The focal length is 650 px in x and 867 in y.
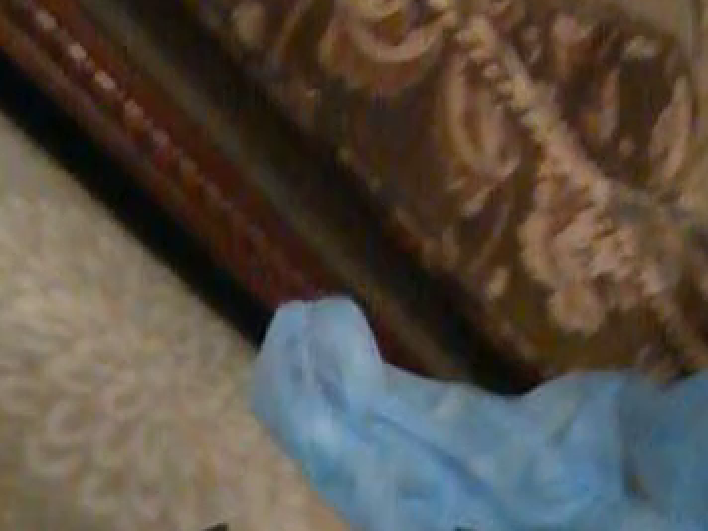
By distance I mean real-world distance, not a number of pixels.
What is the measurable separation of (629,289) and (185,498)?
2.147ft

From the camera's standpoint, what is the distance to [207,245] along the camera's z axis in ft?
2.765

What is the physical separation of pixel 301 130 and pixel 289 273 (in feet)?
0.568

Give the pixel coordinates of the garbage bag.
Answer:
(601, 510)

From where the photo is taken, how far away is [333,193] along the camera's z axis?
2.813 feet

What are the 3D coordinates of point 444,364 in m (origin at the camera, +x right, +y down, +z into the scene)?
(0.135, 0.115, 0.992)

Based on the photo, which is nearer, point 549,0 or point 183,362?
point 183,362

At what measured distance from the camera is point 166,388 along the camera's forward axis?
706 millimetres

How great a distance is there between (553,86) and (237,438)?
106.0cm

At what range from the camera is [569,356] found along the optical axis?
92.1cm

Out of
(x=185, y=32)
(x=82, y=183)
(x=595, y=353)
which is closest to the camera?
(x=185, y=32)

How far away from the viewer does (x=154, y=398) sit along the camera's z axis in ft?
2.227

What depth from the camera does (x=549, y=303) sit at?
88.5 centimetres

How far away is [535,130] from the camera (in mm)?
835

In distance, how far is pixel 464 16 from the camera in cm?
78.0

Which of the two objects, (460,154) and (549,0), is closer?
(460,154)

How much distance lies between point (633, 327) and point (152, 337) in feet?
2.194

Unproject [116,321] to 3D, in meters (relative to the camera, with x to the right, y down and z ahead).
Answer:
(-0.269, 0.047, 0.712)
